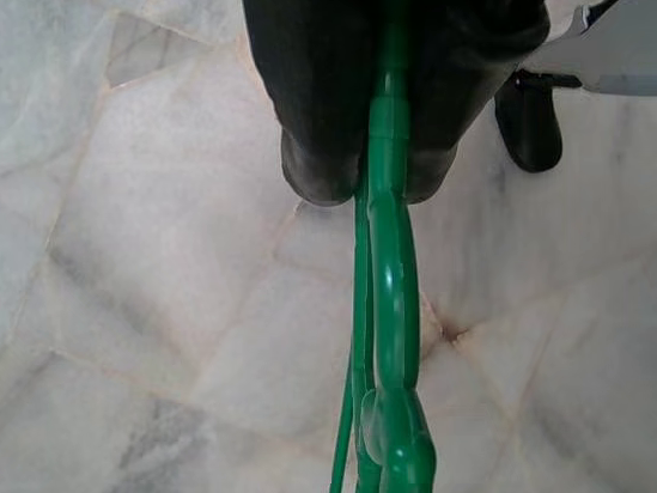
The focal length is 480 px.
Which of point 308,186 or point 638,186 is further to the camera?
point 638,186

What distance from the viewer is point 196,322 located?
0.63 m

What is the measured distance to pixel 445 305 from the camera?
2.047 feet

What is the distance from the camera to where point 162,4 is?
61.8 cm

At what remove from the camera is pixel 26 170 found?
24.61 inches

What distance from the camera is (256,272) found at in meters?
0.63

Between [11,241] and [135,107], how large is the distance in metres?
0.24

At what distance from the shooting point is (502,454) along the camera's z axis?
0.62 m

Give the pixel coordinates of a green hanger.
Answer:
(395, 341)

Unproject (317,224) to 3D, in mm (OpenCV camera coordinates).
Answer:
(-14, -29, 626)

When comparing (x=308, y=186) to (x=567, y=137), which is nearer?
(x=308, y=186)

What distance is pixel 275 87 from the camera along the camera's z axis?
0.227 feet

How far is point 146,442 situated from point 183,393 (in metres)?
0.08

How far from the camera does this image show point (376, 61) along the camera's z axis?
6.1 cm

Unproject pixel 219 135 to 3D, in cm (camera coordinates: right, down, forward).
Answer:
(-14.2, -14.4, 62.3)

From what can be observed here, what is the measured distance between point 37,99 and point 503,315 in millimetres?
673

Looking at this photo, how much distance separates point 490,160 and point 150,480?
2.023 ft
